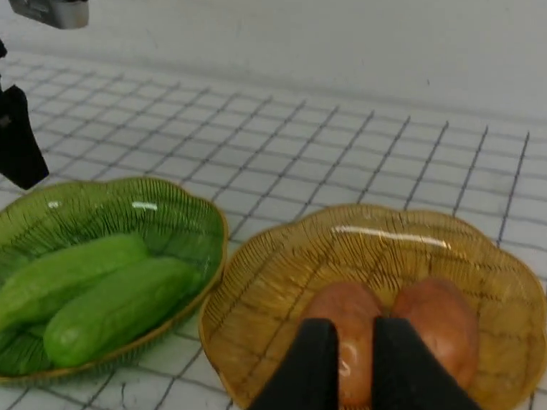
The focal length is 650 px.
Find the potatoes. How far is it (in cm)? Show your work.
Pixel: (441, 322)
Edges: (409, 286), (478, 356)
Span in the image = sqrt((478 - 409)^2 + (356 - 286)^2) = 98 px
Actual span ≈ 6.3 cm
Distance = focal length * actual span / span in the image = 650 * 6.3 / 98 = 41.8 cm
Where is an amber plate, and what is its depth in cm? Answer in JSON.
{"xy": [391, 236], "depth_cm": 55.4}
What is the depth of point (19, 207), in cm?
60.4
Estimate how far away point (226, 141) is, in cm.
76.9
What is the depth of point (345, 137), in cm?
76.7
